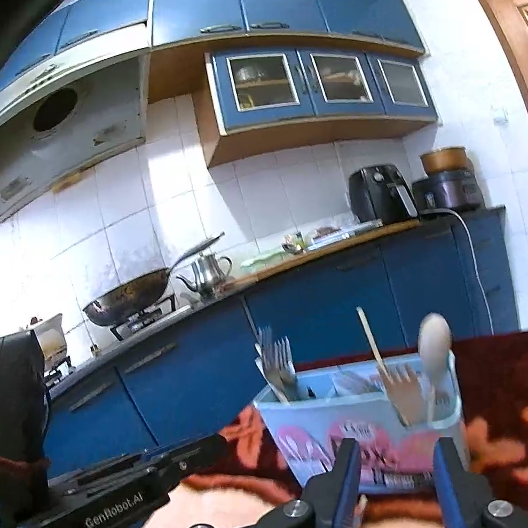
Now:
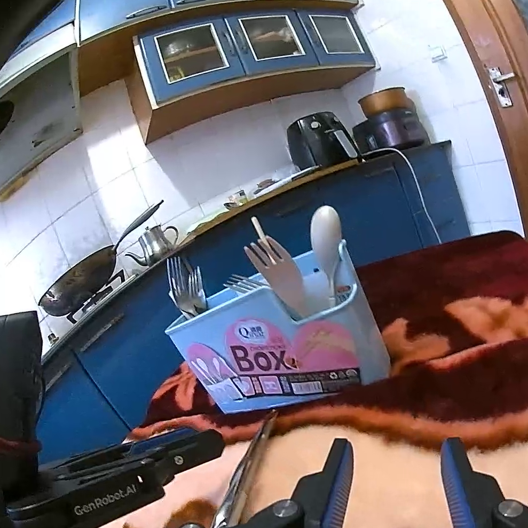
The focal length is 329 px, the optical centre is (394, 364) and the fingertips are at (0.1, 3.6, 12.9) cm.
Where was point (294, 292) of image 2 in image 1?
[412, 406]
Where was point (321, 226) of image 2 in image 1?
[432, 338]
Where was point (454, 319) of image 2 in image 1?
out of view
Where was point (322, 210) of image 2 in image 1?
[433, 319]
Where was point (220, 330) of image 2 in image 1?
[324, 422]
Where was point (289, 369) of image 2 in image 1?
[387, 465]
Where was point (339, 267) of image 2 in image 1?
[443, 377]
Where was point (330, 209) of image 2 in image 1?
[441, 320]
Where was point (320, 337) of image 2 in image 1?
[424, 444]
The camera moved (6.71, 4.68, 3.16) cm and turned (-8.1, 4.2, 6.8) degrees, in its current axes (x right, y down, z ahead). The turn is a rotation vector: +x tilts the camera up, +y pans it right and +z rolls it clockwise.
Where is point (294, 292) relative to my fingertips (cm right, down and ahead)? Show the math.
Match in image 1: (412, 406)
Lens distortion: small
Corrected for the turn = (412, 406) rotated by (8.1, -4.2, -6.8) degrees = (390, 358)
Shift in x = 390 - 294 = 96 px
Pixels from centre = 390 - 394 = -4 px
Depth = (focal length * move right - pixels from centre * move ahead) / shift = (329 * 6.71 - (-4) * 3.16) / 96 = (2207.59 - (-12.64)) / 96 = 2220.23 / 96 = 23.1 cm
Right of the camera: about -7.4 cm
Down from the camera: about -5.3 cm
From the fingertips = (right, down, depth) - fingertips = (-7.4, -5.3, 23.1) - (0.1, 3.6, 12.9) = (-7.5, -8.9, 10.2) cm
If I closed now, would that point be between the fingertips? no
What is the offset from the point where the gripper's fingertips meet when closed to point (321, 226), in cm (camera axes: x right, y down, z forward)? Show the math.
Match in image 1: (432, 338)
Lens distortion: too large to triangulate
Depth by eye: about 24.5 cm
Right of the camera: about -5.9 cm
Down from the camera: about -11.2 cm
From the fingertips = (right, down, depth) - fingertips = (-5.9, -11.2, 24.5) - (0.1, 3.6, 12.9) = (-6.0, -14.8, 11.6) cm
If I closed now, would that point be between the fingertips? no
